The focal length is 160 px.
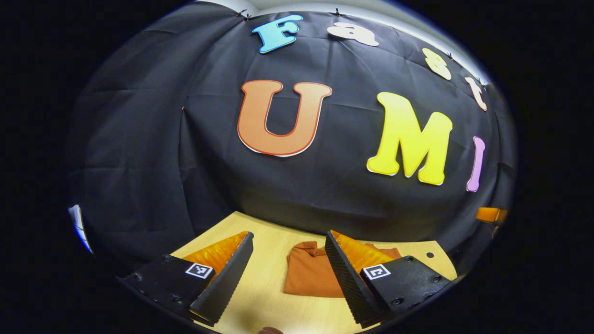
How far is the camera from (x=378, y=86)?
0.387 m

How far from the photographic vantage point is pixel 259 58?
45.9 cm

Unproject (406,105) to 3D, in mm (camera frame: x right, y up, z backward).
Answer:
(362, 236, -371)

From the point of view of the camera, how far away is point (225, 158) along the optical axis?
1.683 feet

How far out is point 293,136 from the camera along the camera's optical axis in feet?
1.516

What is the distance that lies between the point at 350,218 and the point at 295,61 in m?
0.674

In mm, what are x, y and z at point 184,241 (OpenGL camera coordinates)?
(-496, -371, -461)

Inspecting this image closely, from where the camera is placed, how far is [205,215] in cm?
58.1

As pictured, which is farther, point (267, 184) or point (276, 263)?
point (267, 184)

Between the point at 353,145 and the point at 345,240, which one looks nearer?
the point at 345,240

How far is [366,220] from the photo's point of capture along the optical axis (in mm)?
475

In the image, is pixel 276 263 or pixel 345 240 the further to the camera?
pixel 276 263

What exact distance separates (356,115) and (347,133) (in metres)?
0.074

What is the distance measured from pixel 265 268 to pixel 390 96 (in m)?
0.715

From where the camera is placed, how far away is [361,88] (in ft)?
1.328

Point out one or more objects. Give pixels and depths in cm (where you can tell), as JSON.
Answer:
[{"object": "orange garment", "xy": [307, 276], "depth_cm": 31.2}, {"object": "black cloth wall", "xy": [132, 154]}]

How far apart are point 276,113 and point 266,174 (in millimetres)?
233

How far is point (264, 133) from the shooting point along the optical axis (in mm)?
476
